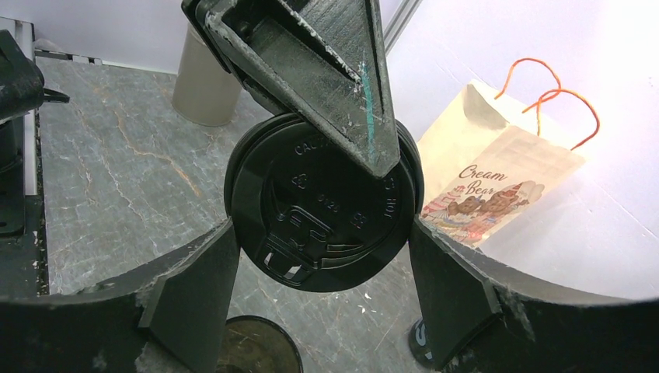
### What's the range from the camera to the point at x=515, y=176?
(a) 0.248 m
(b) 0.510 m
(b)

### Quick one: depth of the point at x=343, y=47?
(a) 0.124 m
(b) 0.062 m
(a)

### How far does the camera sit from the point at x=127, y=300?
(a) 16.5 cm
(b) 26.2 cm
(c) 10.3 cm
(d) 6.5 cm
(d)

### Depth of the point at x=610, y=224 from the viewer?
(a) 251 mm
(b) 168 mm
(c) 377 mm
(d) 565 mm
(d)

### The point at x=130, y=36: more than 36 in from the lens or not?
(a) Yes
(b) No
(b)

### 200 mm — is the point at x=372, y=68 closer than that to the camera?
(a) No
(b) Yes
(b)

